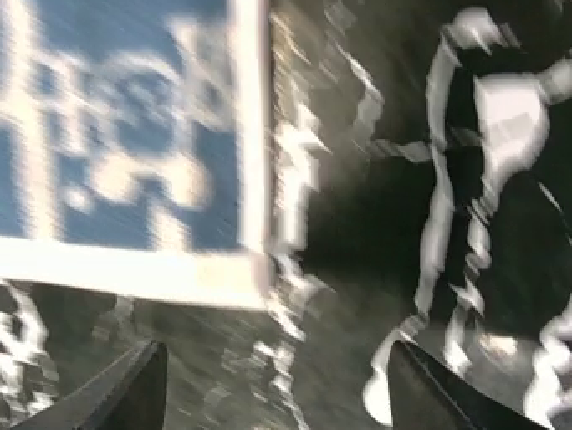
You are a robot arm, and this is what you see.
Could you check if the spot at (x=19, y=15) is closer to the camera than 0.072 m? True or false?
false
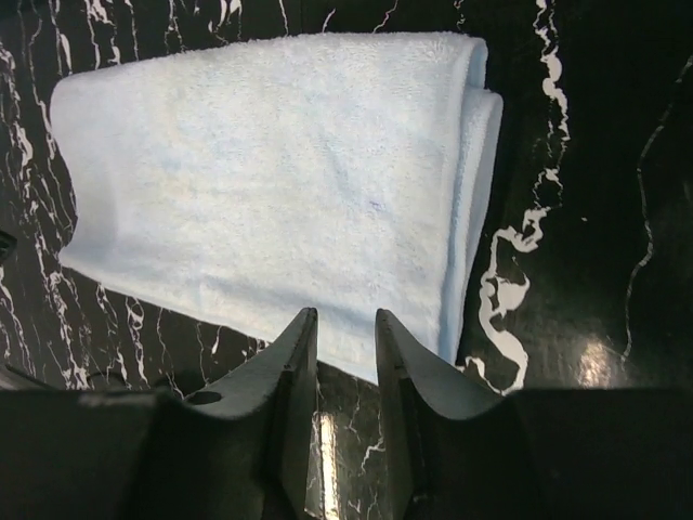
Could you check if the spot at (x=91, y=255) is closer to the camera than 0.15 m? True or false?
false
